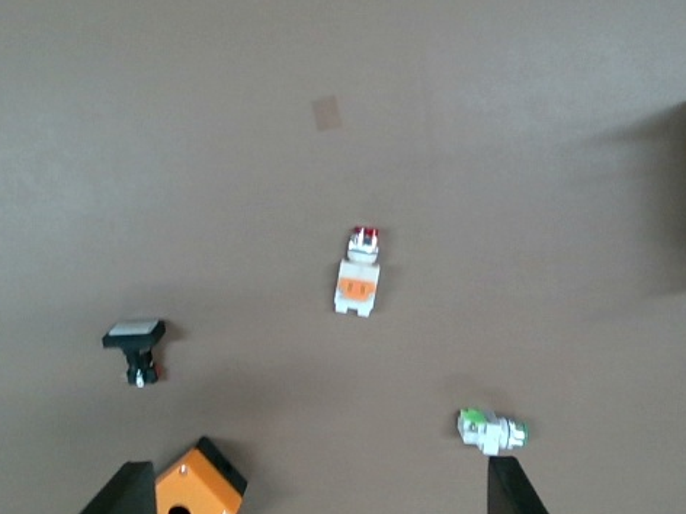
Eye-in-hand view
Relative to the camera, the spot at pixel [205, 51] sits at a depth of 53.1 cm.
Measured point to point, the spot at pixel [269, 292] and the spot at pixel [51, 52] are 30.6 cm apart.
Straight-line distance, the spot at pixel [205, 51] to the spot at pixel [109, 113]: 11.0 cm.
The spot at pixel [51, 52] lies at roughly 53.7 cm from the camera.
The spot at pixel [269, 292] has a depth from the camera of 55.7 cm.
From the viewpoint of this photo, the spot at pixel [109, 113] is 54.2 cm away.
